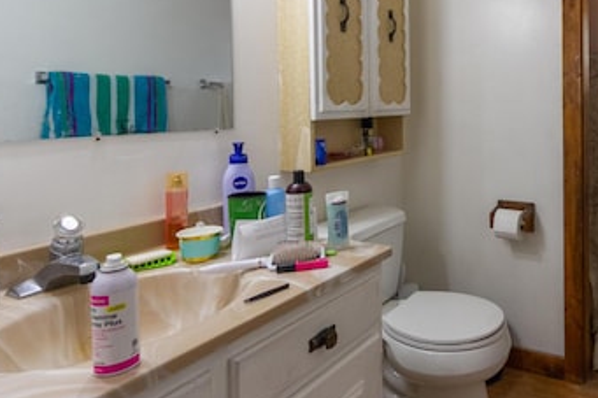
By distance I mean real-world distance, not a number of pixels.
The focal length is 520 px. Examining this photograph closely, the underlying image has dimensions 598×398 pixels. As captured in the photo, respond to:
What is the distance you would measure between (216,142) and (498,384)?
1.56m

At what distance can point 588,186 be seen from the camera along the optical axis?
2222 millimetres

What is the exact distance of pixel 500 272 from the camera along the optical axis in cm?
228

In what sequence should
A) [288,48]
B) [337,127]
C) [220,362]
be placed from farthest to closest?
1. [337,127]
2. [288,48]
3. [220,362]

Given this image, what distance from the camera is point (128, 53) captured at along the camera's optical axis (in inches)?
55.1

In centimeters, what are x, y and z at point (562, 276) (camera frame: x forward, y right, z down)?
(210, 113, 34)

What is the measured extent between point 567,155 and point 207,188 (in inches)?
56.2

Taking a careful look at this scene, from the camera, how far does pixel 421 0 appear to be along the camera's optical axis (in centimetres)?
235

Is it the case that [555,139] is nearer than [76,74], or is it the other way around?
[76,74]

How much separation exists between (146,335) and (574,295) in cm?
170

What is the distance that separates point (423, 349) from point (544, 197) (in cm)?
93

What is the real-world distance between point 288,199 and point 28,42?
66 cm

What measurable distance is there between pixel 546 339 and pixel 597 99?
1186mm

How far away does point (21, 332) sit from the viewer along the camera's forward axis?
1.07 meters

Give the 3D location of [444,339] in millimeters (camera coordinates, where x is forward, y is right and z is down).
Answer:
(1638, 471, 448)

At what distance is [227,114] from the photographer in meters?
1.66

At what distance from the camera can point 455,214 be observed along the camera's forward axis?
2394mm

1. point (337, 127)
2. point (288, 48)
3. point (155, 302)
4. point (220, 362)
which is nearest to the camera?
point (220, 362)

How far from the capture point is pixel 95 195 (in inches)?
54.2

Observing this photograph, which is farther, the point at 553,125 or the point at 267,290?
the point at 553,125

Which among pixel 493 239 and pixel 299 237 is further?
pixel 493 239

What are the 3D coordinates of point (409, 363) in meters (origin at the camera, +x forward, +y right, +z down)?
(1.70, 0.37, 0.54)

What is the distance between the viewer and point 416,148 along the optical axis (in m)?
2.48
